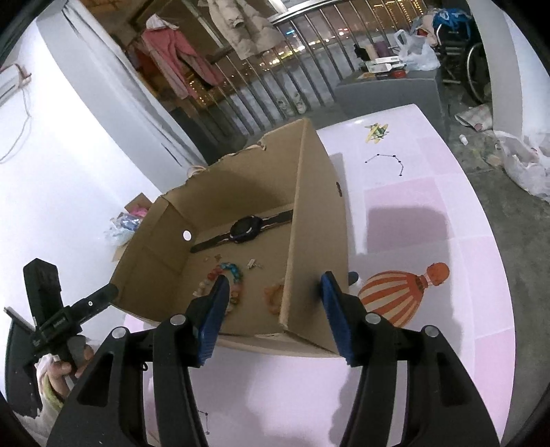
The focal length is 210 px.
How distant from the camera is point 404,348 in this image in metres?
0.060

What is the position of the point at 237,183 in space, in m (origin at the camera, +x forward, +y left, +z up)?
(0.302, 0.051, 0.066)

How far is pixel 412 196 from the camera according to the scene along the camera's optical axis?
0.206 metres

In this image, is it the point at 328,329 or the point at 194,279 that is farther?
the point at 194,279

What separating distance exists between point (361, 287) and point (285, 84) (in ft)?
7.200

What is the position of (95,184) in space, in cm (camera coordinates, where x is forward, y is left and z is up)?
(120.4, 139.5, 34.7)

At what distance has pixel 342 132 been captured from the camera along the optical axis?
1.228ft

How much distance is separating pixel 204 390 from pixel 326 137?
0.470 metres

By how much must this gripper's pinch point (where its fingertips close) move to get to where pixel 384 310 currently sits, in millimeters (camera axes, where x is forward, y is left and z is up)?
(25, -95, -34)

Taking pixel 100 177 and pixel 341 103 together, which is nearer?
pixel 341 103

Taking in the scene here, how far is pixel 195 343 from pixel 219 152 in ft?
7.023

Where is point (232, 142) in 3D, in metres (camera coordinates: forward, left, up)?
(2.138, 0.436, 0.933)

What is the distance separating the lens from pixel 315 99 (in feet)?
6.022

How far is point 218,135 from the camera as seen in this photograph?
2.336 m

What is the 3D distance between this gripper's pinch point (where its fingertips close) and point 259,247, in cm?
16.6

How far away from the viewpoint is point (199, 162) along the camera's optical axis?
1.424 metres

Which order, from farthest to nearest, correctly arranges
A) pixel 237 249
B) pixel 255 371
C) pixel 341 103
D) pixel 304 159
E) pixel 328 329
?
1. pixel 341 103
2. pixel 237 249
3. pixel 255 371
4. pixel 304 159
5. pixel 328 329

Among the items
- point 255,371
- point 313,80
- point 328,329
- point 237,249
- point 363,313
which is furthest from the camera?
point 313,80

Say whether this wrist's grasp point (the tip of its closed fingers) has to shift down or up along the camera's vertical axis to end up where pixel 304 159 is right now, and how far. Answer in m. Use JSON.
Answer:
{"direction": "up", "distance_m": 0.091}

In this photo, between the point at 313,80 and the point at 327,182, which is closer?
the point at 327,182

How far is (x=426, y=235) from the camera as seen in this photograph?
171mm

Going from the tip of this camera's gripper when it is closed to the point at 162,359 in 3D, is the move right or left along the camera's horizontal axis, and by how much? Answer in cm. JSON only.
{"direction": "left", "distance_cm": 3.7}

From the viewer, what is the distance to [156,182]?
120.1 centimetres

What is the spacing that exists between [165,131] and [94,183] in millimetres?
747

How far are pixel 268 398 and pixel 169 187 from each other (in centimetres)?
139.9

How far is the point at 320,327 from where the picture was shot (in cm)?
11.1

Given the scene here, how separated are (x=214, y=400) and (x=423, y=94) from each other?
1090 mm
